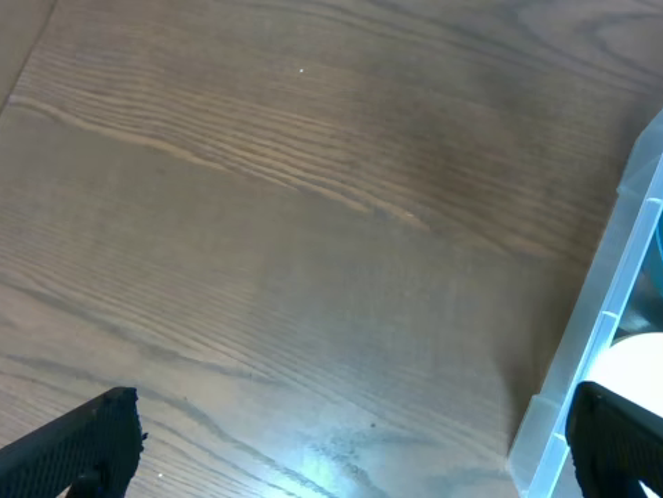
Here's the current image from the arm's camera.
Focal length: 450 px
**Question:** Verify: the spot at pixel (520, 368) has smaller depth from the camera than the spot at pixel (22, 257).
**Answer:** yep

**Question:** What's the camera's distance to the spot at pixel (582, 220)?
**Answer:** roughly 16.2 inches

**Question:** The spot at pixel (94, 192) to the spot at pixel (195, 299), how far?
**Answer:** roughly 6.7 inches

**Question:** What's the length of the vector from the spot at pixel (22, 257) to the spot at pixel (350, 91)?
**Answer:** roughly 15.6 inches

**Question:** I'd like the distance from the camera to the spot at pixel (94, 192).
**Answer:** roughly 19.5 inches

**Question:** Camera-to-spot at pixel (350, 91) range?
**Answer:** roughly 18.6 inches

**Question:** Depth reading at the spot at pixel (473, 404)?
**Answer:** roughly 15.6 inches

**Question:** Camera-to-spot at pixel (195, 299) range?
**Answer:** roughly 17.8 inches

